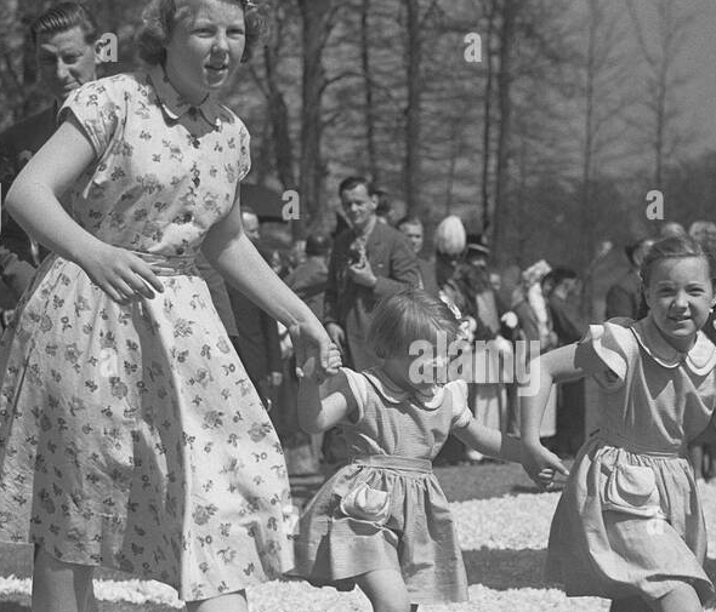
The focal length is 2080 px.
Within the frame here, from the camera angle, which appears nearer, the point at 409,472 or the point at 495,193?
the point at 409,472

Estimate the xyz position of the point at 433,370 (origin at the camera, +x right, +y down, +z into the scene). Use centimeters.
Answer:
(23, 20, 641)

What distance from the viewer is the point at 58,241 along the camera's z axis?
17.3 ft

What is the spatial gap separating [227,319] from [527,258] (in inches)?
894

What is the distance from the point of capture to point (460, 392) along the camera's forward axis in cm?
658

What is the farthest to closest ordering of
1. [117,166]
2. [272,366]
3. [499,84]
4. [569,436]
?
[499,84] > [569,436] > [272,366] > [117,166]

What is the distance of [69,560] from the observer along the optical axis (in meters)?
5.59

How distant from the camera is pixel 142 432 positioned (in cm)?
555

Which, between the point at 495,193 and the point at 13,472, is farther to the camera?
the point at 495,193

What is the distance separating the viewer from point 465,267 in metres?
17.8

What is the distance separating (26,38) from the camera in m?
25.3

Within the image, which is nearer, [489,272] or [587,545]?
[587,545]

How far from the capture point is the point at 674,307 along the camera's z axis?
608 cm

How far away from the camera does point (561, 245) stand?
30.4 m

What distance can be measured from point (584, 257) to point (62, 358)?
2533 cm

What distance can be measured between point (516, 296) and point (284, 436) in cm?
321

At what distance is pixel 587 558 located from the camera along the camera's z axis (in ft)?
19.5

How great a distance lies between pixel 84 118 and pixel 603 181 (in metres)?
25.0

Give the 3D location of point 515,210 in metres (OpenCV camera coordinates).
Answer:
(2.26, -1.38, 29.93)

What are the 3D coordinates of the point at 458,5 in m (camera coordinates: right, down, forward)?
(1.30, -3.88, 27.02)

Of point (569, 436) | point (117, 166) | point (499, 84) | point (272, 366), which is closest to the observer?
point (117, 166)

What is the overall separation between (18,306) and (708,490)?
35.6ft

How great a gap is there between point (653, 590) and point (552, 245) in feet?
81.0
